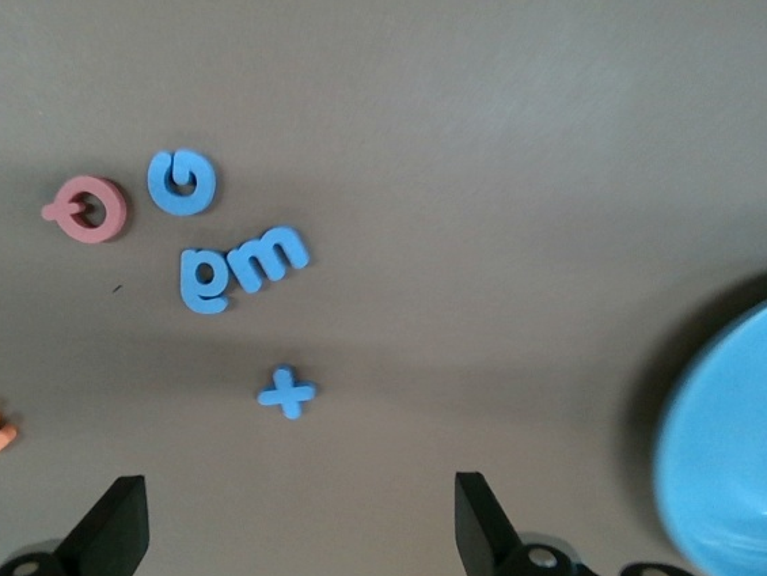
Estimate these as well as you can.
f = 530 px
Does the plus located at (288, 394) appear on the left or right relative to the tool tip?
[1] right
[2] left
2
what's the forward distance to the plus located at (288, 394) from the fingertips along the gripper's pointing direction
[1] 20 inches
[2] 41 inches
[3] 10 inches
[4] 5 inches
4
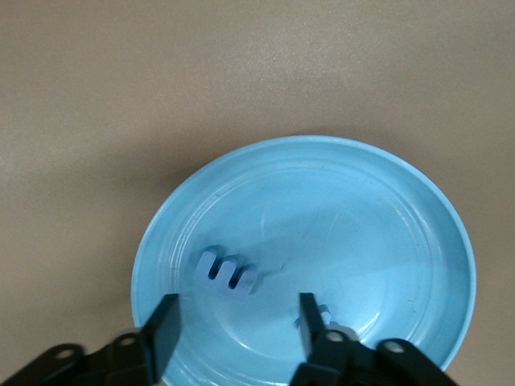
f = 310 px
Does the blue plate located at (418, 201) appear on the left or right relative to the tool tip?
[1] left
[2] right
2
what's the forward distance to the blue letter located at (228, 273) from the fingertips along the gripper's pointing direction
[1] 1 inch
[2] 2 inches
1
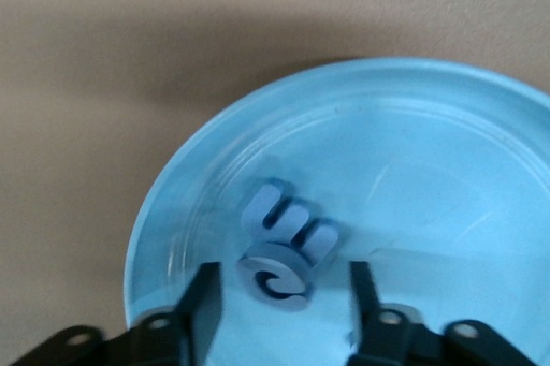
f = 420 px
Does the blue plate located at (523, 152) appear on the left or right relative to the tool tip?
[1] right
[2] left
1
